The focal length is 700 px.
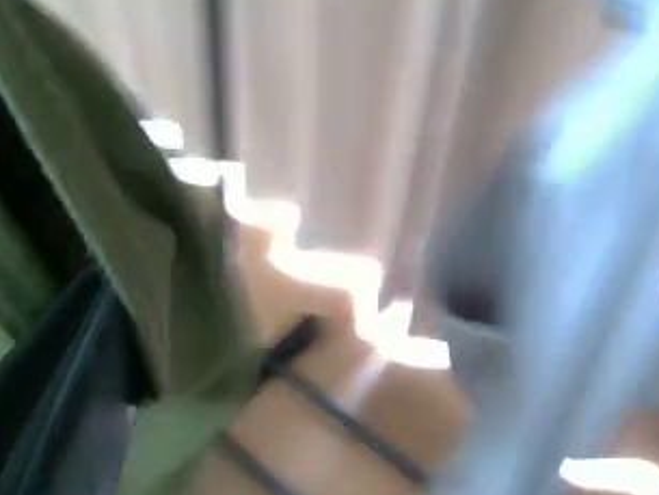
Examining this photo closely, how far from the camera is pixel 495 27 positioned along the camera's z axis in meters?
0.673

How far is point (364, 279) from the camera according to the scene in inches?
43.20

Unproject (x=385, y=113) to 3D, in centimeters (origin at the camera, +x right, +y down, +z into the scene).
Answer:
(6.8, -15.5, 83.7)

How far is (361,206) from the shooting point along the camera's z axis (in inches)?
38.64

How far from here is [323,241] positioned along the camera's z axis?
1.097 m

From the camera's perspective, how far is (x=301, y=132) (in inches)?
37.83

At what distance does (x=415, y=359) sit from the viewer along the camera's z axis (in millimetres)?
1111

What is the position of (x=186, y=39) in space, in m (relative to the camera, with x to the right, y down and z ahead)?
(-0.187, -0.274, 0.974)

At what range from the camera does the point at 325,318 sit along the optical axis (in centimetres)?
116.2

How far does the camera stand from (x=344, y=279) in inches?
44.47

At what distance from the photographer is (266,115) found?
0.988m
